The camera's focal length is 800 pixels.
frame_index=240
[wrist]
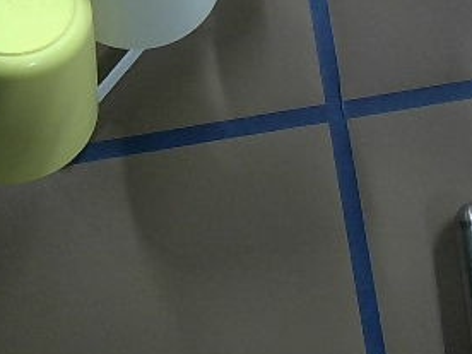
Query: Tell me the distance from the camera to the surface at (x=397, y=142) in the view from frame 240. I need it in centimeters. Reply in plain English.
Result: 41.3 cm or so.
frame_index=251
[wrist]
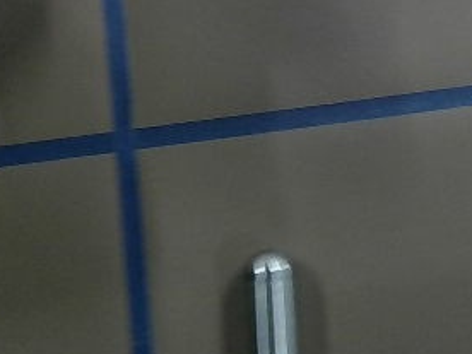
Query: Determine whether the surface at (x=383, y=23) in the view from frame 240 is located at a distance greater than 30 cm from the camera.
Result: yes
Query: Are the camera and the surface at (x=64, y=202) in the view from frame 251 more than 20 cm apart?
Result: yes
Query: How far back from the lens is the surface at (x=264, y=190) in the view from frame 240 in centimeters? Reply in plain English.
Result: That's 42.4 cm.
